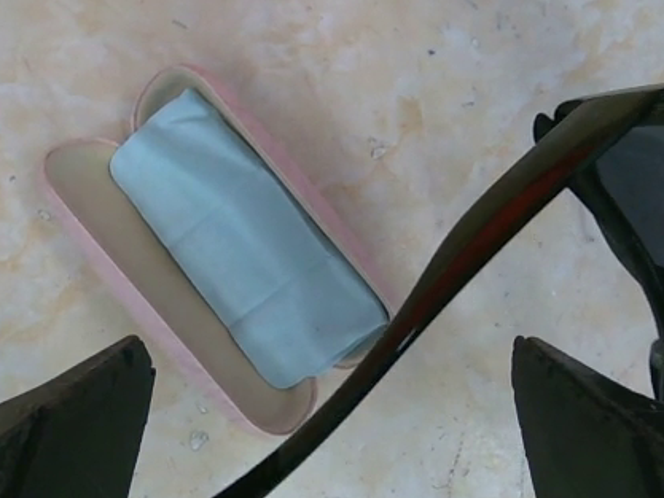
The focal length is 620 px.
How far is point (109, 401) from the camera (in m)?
0.122
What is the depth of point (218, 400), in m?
0.253
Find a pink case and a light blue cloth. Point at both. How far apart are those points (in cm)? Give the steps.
Pink case: at (120, 245), depth: about 26.2 cm
Light blue cloth: at (290, 298), depth: about 29.6 cm
Difference in the image plane: about 7.4 cm
Depth difference = 29.6 - 26.2 = 3.4 cm
Distance = sqrt(difference in the image plane^2 + depth difference^2) = sqrt(7.4^2 + 3.4^2) = 8.1 cm
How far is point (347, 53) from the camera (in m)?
0.326
